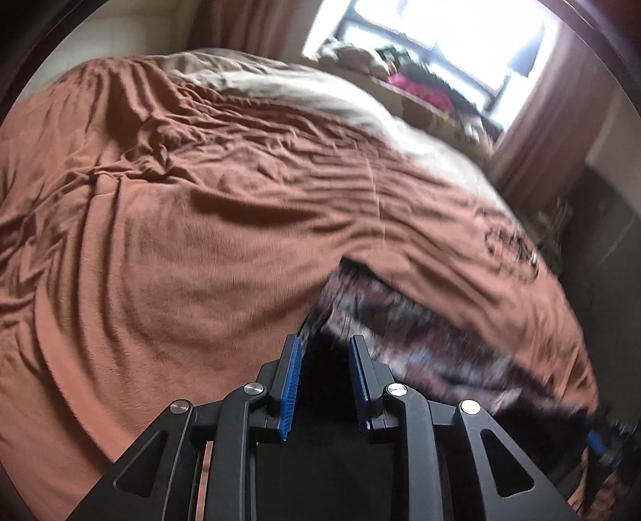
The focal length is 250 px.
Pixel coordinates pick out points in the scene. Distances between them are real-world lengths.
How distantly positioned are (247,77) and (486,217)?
78.3 centimetres

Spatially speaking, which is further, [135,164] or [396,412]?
[135,164]

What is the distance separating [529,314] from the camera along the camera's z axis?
1.058ft

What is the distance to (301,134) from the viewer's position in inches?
17.92

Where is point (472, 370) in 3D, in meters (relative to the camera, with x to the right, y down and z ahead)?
(0.169, 0.105, 0.225)

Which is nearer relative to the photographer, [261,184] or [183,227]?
[183,227]

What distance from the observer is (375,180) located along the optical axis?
0.410 metres

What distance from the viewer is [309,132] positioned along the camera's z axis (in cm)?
47.1

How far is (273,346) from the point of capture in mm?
184

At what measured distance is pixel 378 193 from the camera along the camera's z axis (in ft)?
1.255

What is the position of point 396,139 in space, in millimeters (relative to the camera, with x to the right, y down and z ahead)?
(219, -410, 623)

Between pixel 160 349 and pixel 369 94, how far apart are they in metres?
1.317

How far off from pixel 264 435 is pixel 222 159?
0.387 m

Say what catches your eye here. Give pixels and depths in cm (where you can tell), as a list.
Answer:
- dark patterned fabric pants [400,320]
- wrinkled rust-brown fleece blanket [180,240]: 20.2 cm

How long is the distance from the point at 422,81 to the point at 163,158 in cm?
147.1

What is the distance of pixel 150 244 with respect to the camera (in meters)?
0.187

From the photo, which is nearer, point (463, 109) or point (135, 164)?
point (135, 164)

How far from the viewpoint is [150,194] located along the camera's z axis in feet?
0.724
